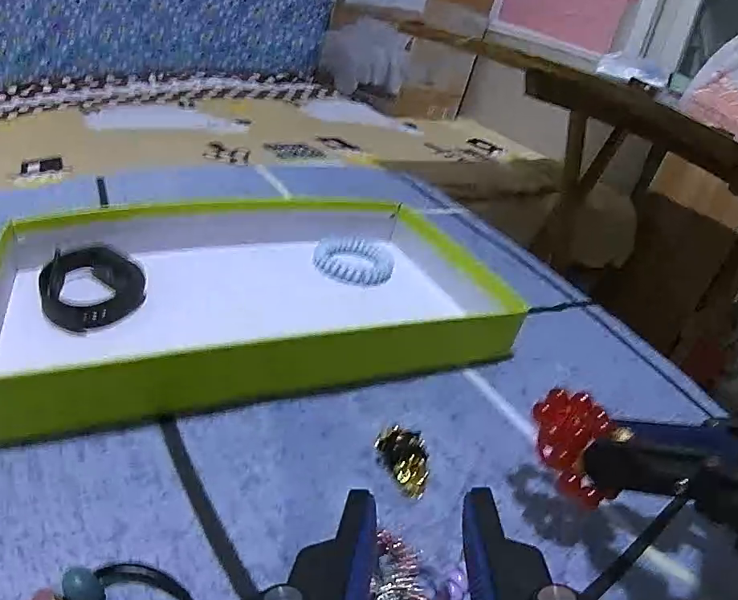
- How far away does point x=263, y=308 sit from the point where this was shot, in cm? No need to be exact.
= 27
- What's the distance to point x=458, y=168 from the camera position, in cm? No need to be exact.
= 93
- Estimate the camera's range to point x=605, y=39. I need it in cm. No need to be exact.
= 117
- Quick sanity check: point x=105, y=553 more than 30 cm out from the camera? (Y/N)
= N
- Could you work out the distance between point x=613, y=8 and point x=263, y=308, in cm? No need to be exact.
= 143
